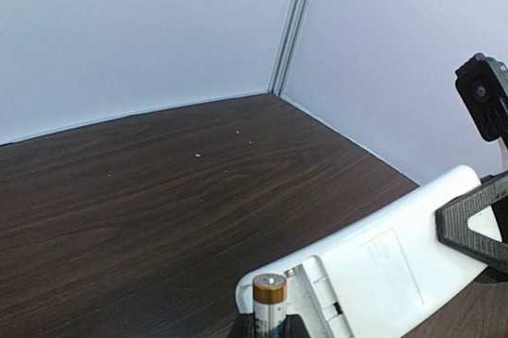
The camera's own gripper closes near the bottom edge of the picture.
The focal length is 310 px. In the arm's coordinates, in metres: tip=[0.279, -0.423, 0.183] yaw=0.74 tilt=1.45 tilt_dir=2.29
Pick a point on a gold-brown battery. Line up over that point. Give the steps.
Gold-brown battery: pixel (270, 303)
Where the gripper would land: (269, 327)
Gap right in the picture ≈ -0.004 m
Gap up in the picture ≈ -0.002 m
Picture right, in the arm's axes = (cos(yaw), sin(yaw)) = (cos(0.74), sin(0.74)) = (0.738, 0.674)
Picture up, in the arm's axes = (-sin(yaw), cos(yaw)) = (-0.674, 0.738)
Move = gap right * picture right + gap up * picture up = -0.004 * (0.738, 0.674) + (-0.002) * (-0.674, 0.738) = (-0.002, -0.004) m
Goal = tip + move = (0.279, -0.423) + (-0.002, -0.004) = (0.277, -0.427) m
Distance to move = sqrt((-0.002)^2 + (-0.004)^2) = 0.004 m
Lined up before the move (within 0.02 m)? 0.004 < 0.02, so yes
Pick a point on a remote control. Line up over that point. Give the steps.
Remote control: pixel (407, 258)
Where the gripper would land: (269, 327)
Gap right in the picture ≈ 0.055 m
Gap up in the picture ≈ 0.029 m
Picture right, in the arm's axes = (cos(yaw), sin(yaw)) = (cos(0.74), sin(0.74)) = (0.738, 0.674)
Picture up, in the arm's axes = (-sin(yaw), cos(yaw)) = (-0.674, 0.738)
Move = gap right * picture right + gap up * picture up = 0.055 * (0.738, 0.674) + 0.029 * (-0.674, 0.738) = (0.021, 0.058) m
Goal = tip + move = (0.279, -0.423) + (0.021, 0.058) = (0.300, -0.365) m
Distance to move = sqrt(0.021^2 + 0.058^2) = 0.062 m
Lined up before the move (within 0.02 m)? 0.062 >= 0.02, so no
